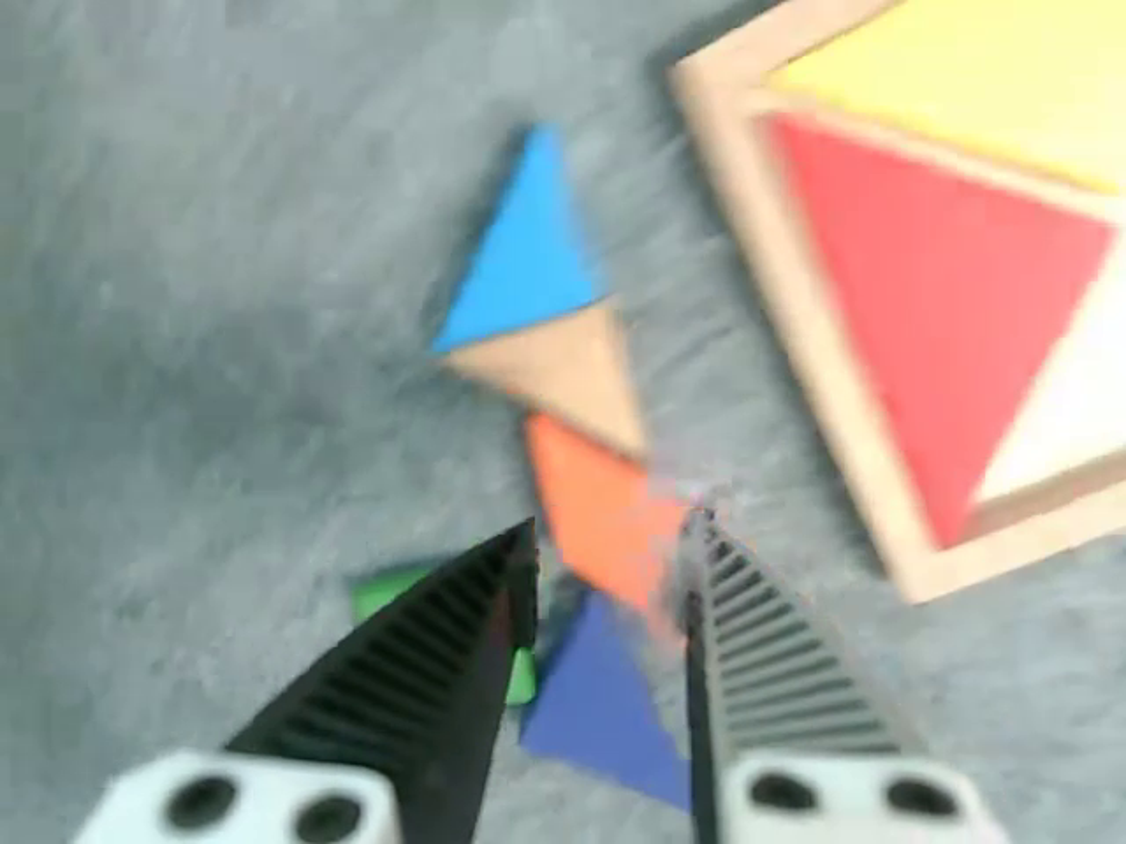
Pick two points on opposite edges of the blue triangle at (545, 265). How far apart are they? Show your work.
True size ≈ 2.4 cm
Edges: (484, 237), (597, 289)
Size in pixels = √((597 - 484)² + (289 - 237)²) = 124 px
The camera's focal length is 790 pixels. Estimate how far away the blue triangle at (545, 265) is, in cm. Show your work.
Distance = focal length · true size / size in pixels = 790 · 2.4 / 124 = 15.3 cm
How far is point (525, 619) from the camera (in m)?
0.122
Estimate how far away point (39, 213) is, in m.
0.172
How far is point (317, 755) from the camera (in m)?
0.083
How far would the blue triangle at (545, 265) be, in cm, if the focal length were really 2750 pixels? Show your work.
Distance = focal length · true size / size in pixels = 2750 · 2.4 / 124 = 53.2 cm
